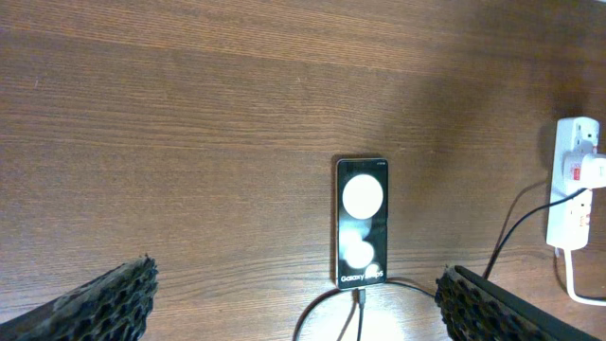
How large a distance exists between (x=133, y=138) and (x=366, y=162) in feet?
0.868

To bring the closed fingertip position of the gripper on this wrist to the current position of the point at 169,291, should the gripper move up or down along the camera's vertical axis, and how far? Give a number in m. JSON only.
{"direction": "down", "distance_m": 0.098}

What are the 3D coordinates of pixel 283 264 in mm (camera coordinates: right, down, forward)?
(-24, 113, 370)

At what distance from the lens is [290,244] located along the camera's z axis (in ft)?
1.217

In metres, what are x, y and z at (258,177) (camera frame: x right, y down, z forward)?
(-0.051, 0.007, 0.355)

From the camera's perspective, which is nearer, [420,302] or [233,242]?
[233,242]

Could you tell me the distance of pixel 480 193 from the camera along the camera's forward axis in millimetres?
449

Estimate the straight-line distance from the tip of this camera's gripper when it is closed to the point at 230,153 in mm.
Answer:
267

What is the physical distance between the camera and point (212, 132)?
1.106 ft

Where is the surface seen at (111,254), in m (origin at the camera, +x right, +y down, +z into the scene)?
(-0.200, 0.086, 0.316)

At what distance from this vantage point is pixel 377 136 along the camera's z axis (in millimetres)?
395

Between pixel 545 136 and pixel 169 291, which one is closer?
pixel 169 291

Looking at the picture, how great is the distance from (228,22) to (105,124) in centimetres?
16.7

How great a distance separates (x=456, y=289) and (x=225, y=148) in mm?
290

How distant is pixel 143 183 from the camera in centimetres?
32.1

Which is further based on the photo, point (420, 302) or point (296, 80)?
point (420, 302)

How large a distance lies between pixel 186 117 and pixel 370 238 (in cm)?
26.2

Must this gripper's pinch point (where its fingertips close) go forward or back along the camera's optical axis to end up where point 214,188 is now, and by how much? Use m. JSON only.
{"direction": "forward", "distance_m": 0.246}

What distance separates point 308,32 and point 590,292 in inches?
25.53

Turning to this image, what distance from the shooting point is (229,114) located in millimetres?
341

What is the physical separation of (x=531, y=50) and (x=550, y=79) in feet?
0.190

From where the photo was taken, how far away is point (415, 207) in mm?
418

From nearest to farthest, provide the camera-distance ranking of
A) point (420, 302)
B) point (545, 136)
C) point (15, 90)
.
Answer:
1. point (15, 90)
2. point (420, 302)
3. point (545, 136)

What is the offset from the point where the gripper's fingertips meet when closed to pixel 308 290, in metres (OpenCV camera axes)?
(0.007, 0.114, 0.287)

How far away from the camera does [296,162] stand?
36.6 cm

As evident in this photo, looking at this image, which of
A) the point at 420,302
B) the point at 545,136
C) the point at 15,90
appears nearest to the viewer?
the point at 15,90

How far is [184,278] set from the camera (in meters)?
0.339
